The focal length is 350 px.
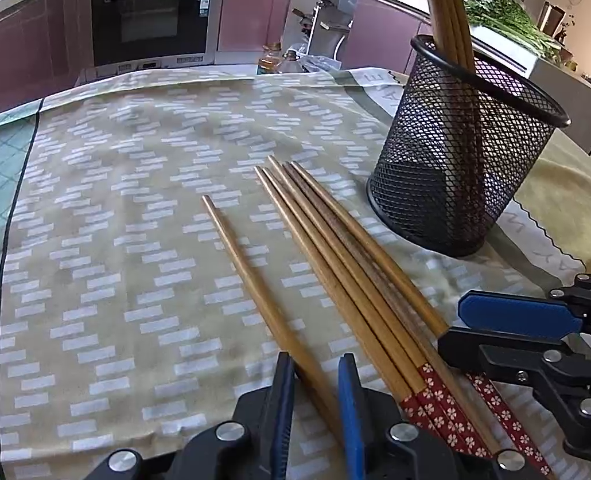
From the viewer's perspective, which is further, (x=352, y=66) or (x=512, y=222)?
(x=352, y=66)

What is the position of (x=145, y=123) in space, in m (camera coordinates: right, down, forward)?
(-0.105, -0.083, 0.224)

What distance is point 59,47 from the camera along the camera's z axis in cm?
136.0

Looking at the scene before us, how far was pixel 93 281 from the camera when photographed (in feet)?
0.451

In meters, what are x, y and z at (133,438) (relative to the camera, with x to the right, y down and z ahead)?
(-0.056, 0.066, 0.097)

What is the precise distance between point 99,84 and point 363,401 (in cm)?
30.3

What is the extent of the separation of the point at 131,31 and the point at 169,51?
307 mm

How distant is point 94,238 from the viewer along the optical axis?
153mm

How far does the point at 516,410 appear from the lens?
0.407ft

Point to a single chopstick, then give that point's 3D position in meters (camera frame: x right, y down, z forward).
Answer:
[263,301], at (-0.013, 0.025, 0.145)

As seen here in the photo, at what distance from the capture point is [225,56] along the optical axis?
2174 millimetres

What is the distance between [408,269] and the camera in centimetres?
17.1

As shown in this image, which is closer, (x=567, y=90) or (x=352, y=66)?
(x=567, y=90)

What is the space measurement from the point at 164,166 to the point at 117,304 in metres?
0.096

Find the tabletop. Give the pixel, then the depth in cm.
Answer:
[108,261], 14.6 cm

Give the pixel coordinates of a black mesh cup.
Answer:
(467, 157)

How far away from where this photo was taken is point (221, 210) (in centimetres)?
17.9

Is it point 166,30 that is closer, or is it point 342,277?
point 342,277

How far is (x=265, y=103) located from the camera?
26.8 cm

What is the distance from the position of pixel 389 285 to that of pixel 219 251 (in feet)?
0.266
